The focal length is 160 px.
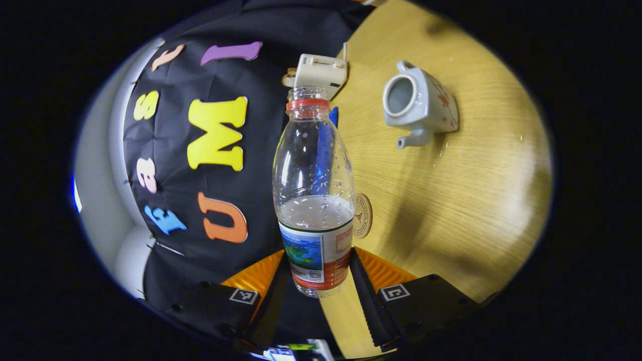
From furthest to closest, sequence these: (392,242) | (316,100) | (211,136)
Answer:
(211,136), (392,242), (316,100)

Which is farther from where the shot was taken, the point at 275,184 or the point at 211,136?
the point at 211,136

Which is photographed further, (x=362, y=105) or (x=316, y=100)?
(x=362, y=105)

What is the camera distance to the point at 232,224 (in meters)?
0.67

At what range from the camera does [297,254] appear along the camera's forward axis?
4.22 inches

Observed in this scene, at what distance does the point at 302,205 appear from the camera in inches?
3.77

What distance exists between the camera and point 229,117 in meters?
0.50

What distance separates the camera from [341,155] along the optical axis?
100 mm

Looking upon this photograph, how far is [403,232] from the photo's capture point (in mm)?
166

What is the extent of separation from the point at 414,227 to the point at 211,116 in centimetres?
73.7

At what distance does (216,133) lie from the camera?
513 mm

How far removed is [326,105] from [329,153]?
3.9 centimetres

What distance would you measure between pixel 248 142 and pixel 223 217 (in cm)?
42.5

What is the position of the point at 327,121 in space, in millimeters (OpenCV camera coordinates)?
(5, -48, 99)

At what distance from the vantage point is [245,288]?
0.234 feet

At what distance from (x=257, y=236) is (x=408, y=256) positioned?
27.78 inches

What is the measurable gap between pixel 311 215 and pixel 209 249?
3.127 ft

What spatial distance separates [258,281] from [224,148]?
616mm

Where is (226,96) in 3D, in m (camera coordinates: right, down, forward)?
(-0.377, -0.404, 0.472)

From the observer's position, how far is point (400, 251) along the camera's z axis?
0.535ft

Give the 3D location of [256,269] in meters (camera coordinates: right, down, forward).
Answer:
(-0.048, 0.073, 0.097)

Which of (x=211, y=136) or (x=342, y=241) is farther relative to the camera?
(x=211, y=136)

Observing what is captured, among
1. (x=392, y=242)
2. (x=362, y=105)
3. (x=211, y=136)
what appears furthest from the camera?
(x=211, y=136)
